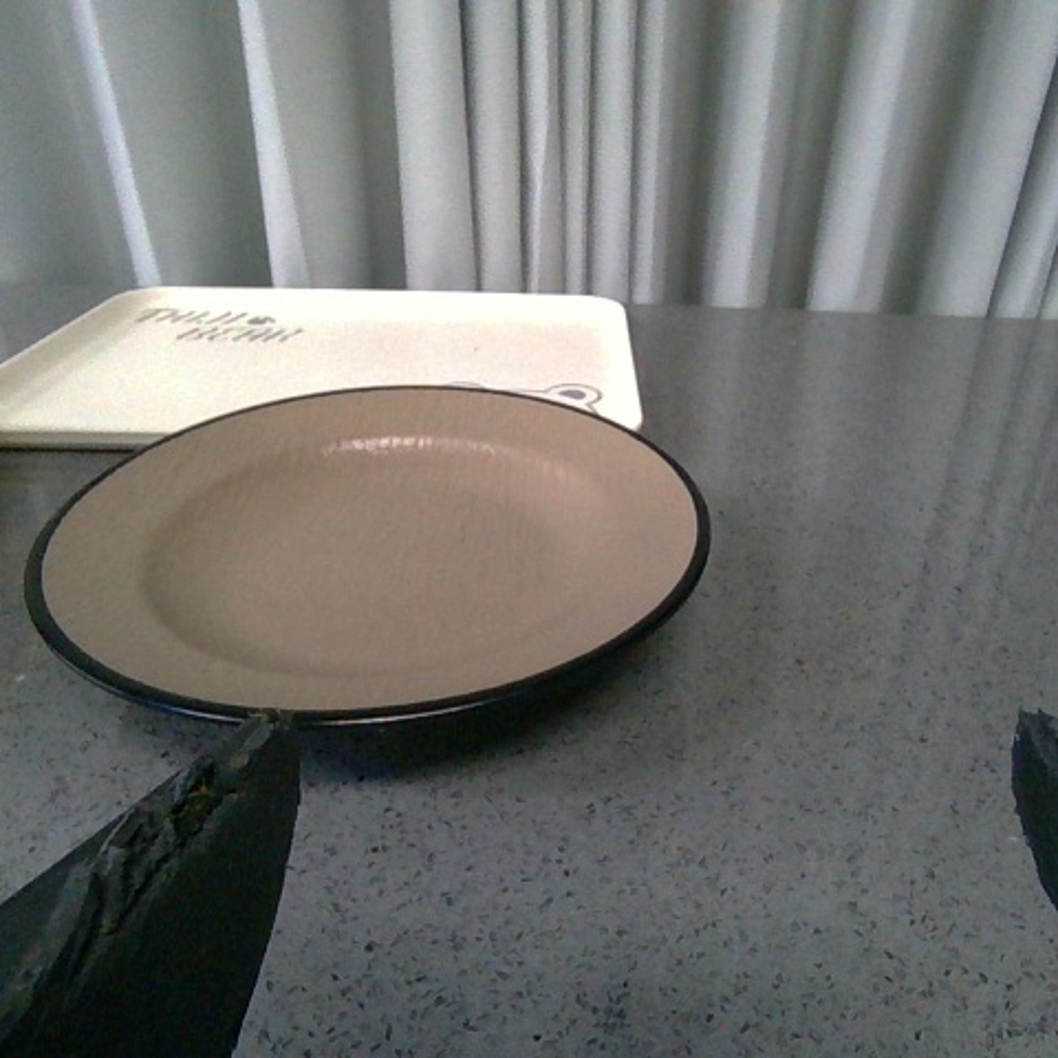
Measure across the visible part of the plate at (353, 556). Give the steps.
Real size ≈ 21.5 cm
Edge pixels: (28, 581), (709, 529)
Apparent size = √((709 - 28)² + (581 - 529)²) = 683 px
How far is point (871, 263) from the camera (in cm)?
70.4
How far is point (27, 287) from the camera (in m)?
0.739
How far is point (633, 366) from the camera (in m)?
0.547
